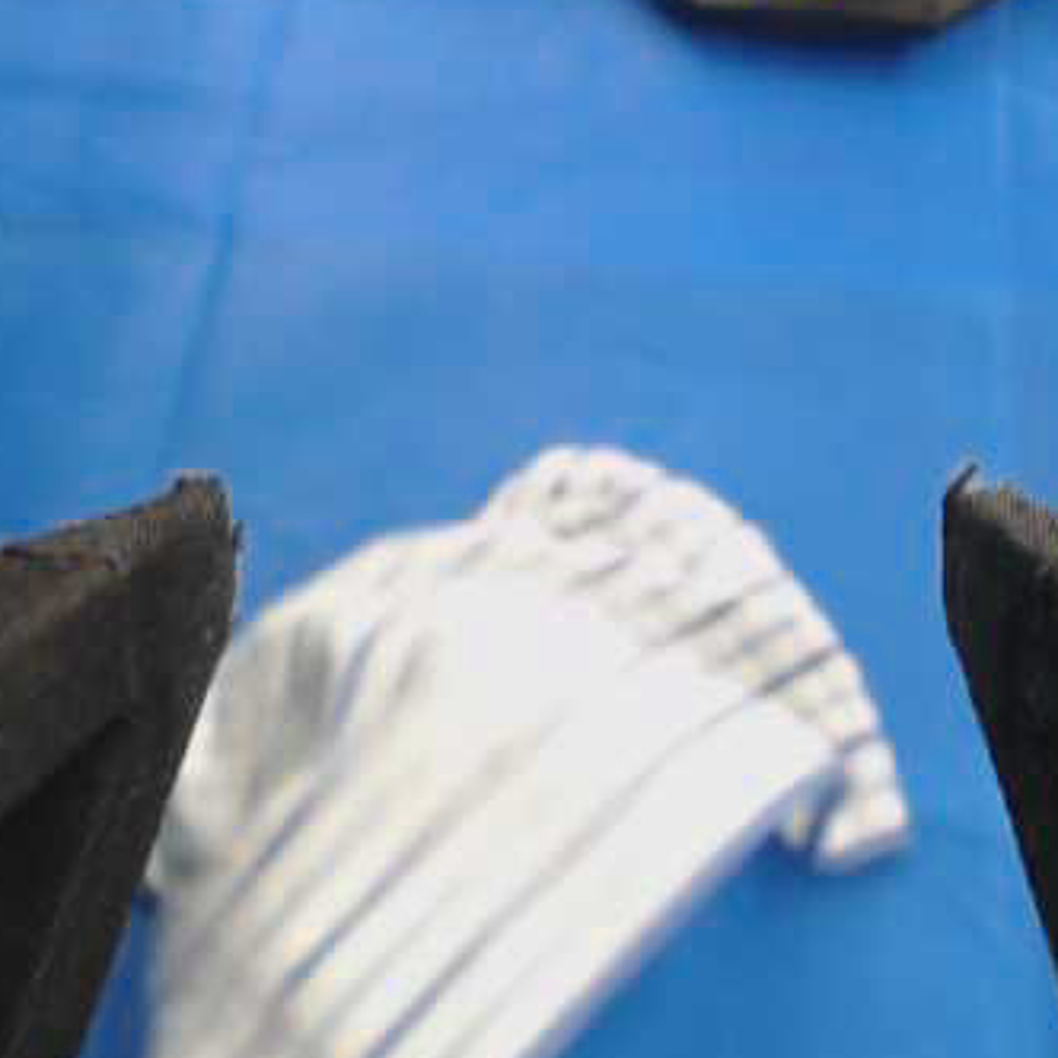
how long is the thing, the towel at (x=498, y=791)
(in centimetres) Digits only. 21.8
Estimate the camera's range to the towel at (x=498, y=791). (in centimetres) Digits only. 55.4
